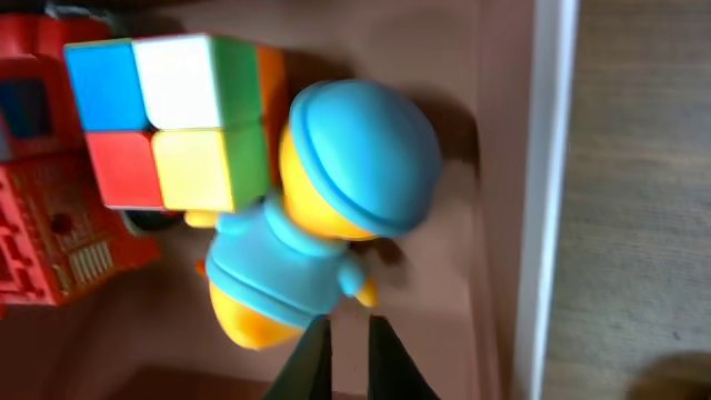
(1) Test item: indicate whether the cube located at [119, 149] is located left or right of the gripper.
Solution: left
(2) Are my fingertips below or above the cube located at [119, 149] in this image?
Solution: below
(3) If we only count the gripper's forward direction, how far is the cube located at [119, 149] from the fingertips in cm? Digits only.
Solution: 2.8
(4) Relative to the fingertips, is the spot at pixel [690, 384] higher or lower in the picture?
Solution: lower
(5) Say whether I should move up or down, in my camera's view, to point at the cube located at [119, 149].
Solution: up
